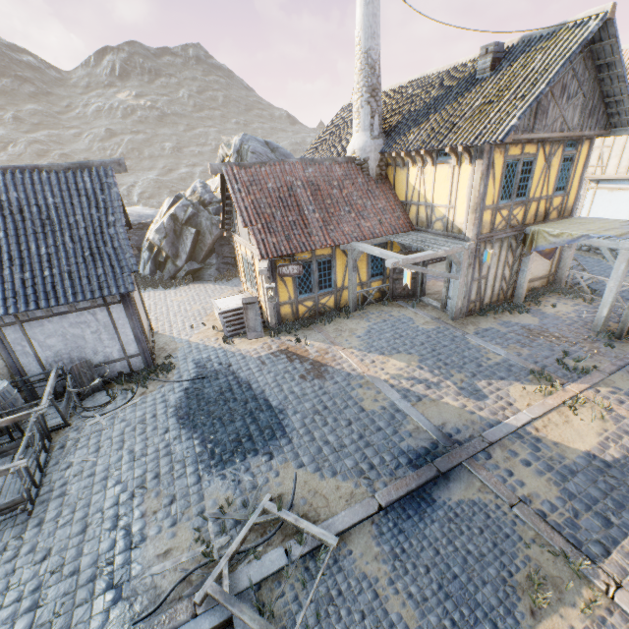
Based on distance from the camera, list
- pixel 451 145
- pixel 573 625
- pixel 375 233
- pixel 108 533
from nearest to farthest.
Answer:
pixel 573 625 → pixel 108 533 → pixel 451 145 → pixel 375 233

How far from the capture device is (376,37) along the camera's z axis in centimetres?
1152

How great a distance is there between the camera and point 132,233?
1994 centimetres

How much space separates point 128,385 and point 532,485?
10368mm

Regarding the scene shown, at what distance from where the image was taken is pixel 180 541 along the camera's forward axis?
5.38 m

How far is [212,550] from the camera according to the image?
520 centimetres

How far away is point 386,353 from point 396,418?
9.38 ft

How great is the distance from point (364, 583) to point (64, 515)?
18.3 ft

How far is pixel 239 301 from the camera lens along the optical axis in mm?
12969

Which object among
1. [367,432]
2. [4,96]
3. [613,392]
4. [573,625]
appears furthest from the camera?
[4,96]

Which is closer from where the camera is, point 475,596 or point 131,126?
point 475,596

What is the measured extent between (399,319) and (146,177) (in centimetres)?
5411

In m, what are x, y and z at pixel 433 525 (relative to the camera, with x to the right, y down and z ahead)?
(2.04, 3.60, 5.37)

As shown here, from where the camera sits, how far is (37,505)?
6137 millimetres

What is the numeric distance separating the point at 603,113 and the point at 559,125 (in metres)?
2.42

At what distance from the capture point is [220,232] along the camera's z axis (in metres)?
18.3

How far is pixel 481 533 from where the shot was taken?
5.21 m

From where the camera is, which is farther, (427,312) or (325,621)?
(427,312)

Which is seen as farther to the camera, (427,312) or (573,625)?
(427,312)

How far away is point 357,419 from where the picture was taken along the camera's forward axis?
7.64 metres

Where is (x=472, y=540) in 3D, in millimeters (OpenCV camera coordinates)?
(2571, 3676, 5125)

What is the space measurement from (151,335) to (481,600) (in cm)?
1168

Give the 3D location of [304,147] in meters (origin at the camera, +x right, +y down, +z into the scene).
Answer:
(-2.45, -39.59, 74.75)
